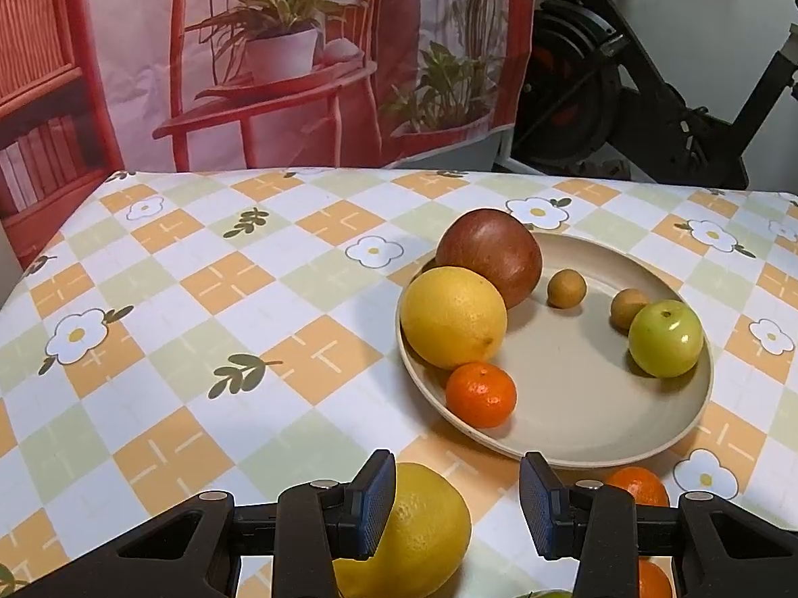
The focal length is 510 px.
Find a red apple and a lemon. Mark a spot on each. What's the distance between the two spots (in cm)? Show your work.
Red apple: at (492, 244), depth ≈ 29.4 cm
Lemon: at (451, 311), depth ≈ 26.0 cm
Difference across the image ≈ 4.8 cm
Depth difference = 29.4 − 26.0 = 3.4 cm
Straight-line distance = √(difference across the image² + depth difference²) = √(4.8² + 3.4²) = 5.9 cm
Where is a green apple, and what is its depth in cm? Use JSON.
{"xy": [665, 330], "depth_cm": 27.9}
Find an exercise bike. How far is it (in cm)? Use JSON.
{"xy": [575, 104], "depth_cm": 125.1}
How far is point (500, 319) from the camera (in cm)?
27.0
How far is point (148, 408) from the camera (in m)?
0.258
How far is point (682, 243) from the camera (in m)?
0.425
